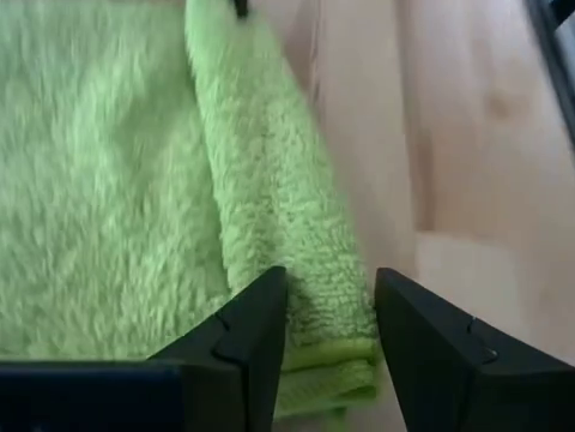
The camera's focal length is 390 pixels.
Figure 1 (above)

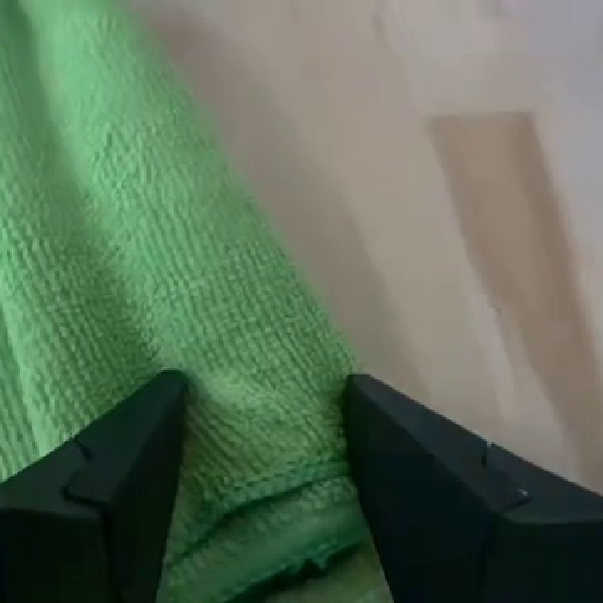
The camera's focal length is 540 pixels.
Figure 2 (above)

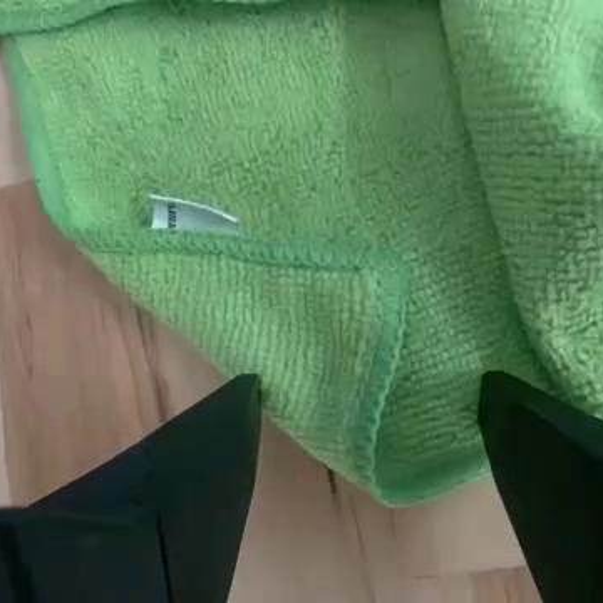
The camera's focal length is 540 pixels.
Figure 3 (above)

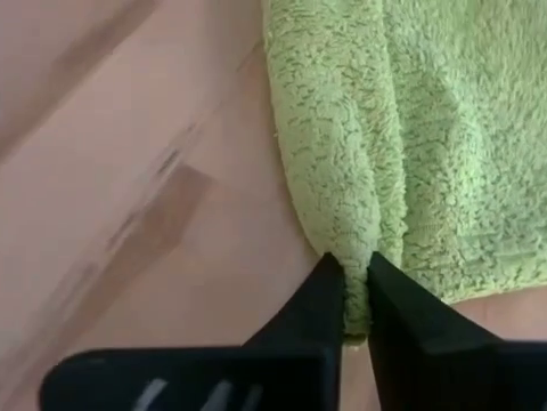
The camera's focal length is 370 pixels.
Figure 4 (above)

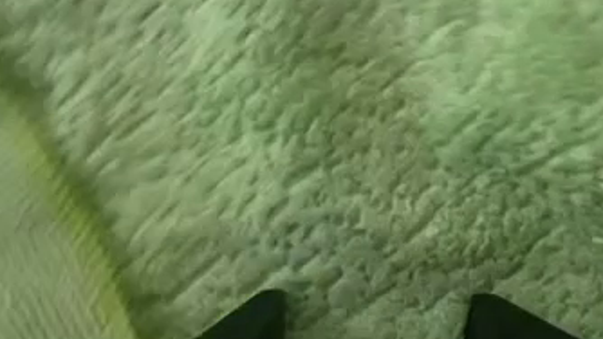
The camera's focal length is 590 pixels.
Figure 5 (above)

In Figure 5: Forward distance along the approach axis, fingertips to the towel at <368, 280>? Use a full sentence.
Measured along the approach axis, the fingertips are short of the towel at <368, 280> by 6 millimetres.
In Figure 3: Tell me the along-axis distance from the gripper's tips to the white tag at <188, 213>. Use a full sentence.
Moving straight along its axis, the tool tip reaches the level of the white tag at <188, 213> after 21 millimetres.
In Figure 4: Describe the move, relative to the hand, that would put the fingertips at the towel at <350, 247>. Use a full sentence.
For the jaws to reach the towel at <350, 247>, they need to travel 1 millimetre to the left, 8 millimetres up and 1 millimetre back.
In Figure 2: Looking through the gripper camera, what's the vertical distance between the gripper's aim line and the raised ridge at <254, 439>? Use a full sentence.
The up/down offset of the raised ridge at <254, 439> from the tool axis, in the tool frame, is 2 millimetres down.
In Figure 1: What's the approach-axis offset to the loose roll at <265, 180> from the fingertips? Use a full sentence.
In the gripper's forward direction, the gap from the tips to the loose roll at <265, 180> measures 20 millimetres.
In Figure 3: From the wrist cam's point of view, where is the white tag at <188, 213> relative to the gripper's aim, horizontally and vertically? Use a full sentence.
In the wrist camera view, aligning the jaws with the white tag at <188, 213> takes a move of 39 millimetres to the left and 33 millimetres up.
